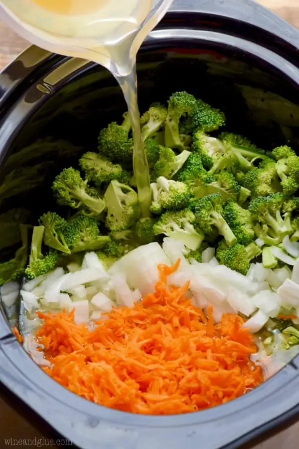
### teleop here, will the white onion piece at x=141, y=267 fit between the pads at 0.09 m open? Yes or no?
Yes

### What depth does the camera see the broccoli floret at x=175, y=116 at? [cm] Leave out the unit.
62.1

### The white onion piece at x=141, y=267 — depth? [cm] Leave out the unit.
58.5

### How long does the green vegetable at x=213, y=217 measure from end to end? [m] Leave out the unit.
0.044

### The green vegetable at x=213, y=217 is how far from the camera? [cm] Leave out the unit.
59.6

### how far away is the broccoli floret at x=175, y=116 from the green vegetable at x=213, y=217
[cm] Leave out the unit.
9.1

